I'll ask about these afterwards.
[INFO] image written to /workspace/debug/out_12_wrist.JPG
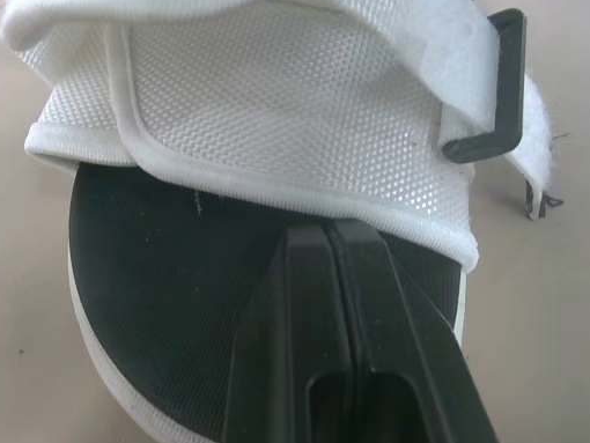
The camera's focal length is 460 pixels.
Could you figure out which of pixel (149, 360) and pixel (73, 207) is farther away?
Pixel (73, 207).
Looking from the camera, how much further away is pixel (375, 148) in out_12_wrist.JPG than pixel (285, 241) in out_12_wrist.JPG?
2.5 cm.
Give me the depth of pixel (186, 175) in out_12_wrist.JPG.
9.1 cm.
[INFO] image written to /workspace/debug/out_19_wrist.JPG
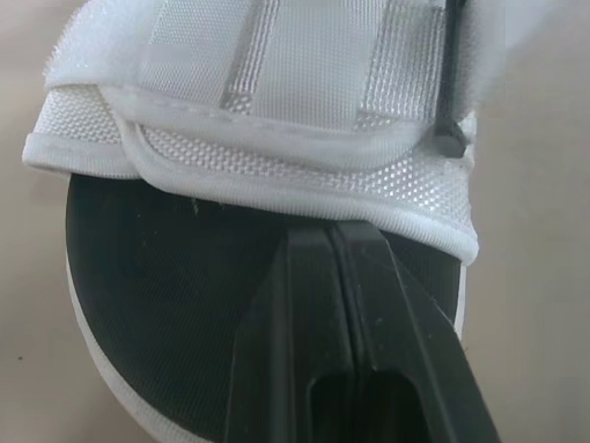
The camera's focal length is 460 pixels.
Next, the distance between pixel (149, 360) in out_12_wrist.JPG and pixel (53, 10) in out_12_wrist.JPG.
6.7 cm.
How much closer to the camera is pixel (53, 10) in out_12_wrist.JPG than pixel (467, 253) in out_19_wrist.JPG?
2.5 cm.
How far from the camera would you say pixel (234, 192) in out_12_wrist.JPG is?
9.2 cm.
